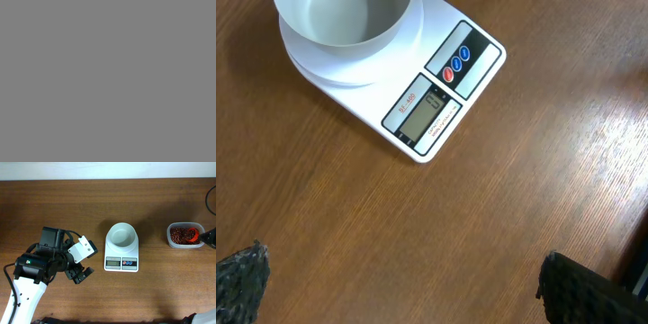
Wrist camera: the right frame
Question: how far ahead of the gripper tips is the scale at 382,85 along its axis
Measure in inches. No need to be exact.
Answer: 9

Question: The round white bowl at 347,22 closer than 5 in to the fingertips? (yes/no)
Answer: No

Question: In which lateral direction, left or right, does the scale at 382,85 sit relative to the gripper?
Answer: left

